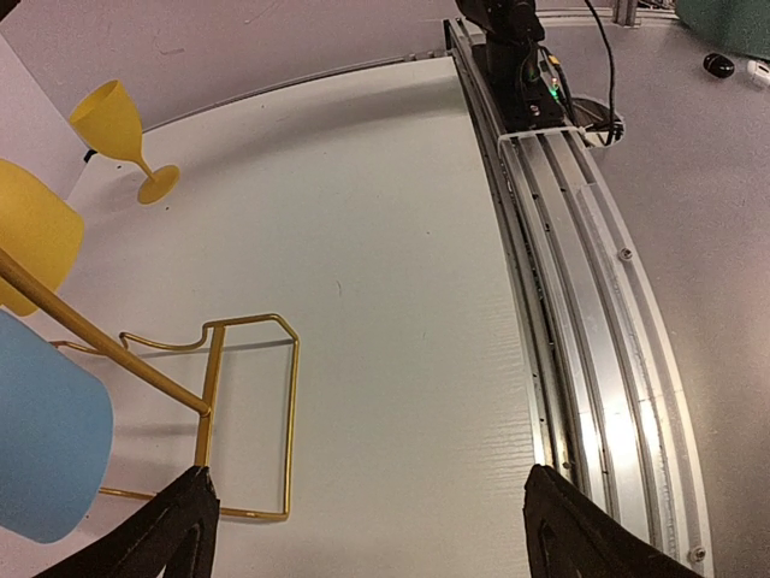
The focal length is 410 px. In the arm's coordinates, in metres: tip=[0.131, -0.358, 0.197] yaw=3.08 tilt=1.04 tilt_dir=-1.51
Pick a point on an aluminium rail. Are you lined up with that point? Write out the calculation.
Aluminium rail: pixel (578, 313)
Going straight down, the gripper lands at: (434, 511)
Error right in the image ≈ 0.123 m
Error up in the image ≈ 0.133 m
Image right, in the arm's axes = (cos(yaw), sin(yaw)) = (cos(3.08), sin(3.08)) = (-0.998, 0.062)
Image up, in the arm's axes = (-sin(yaw), cos(yaw)) = (-0.062, -0.998)
Move = error right × image right + error up × image up = 0.123 × (-0.998, 0.062) + 0.133 × (-0.062, -0.998) = (-0.131, -0.125) m
New position = tip + move = (0.131, -0.358) + (-0.131, -0.125) = (0.000, -0.483) m
Length of the move = √((-0.131)² + (-0.125)²) = 0.181 m
Lined up (within 0.02 m)? 0.181 ≥ 0.02, so no
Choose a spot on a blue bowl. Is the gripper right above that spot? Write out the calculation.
Blue bowl: pixel (42, 434)
Going straight down, the gripper lands at: (434, 511)
Error right in the image ≈ -0.111 m
Error up in the image ≈ 0.005 m
Image right, in the arm's axes = (cos(yaw), sin(yaw)) = (cos(3.08), sin(3.08)) = (-0.998, 0.062)
Image up, in the arm's axes = (-sin(yaw), cos(yaw)) = (-0.062, -0.998)
Move = error right × image right + error up × image up = -0.111 × (-0.998, 0.062) + 0.005 × (-0.062, -0.998) = (0.110, -0.012) m
New position = tip + move = (0.131, -0.358) + (0.110, -0.012) = (0.241, -0.370) m
Length of the move = √(0.110² + (-0.012)²) = 0.111 m
Lined up (within 0.02 m)? 0.111 ≥ 0.02, so no
